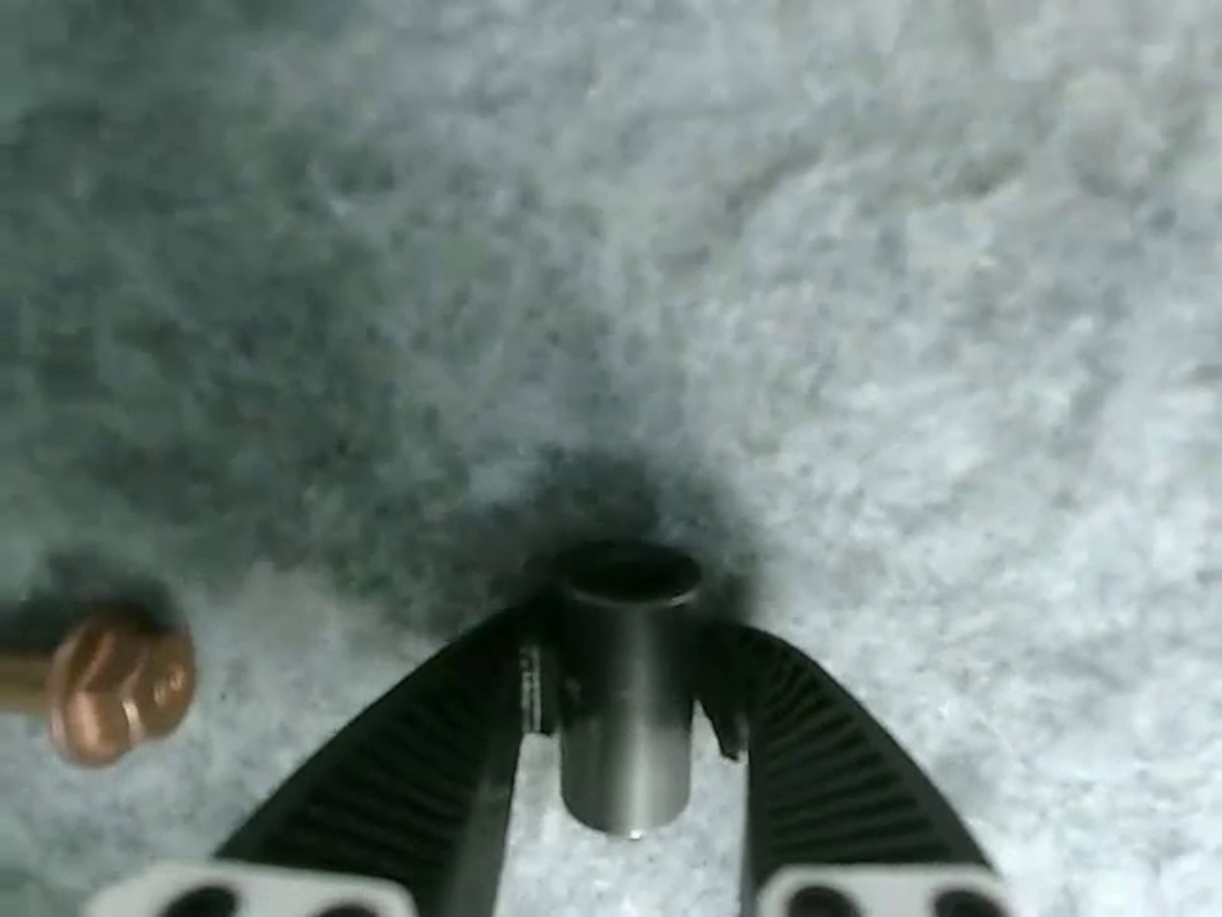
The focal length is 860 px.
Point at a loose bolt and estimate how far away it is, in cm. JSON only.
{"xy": [105, 681], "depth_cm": 10.7}
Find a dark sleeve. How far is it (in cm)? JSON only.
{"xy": [629, 751], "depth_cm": 10.8}
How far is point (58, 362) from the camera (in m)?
0.10
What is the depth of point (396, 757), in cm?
8.9
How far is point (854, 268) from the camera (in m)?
0.09
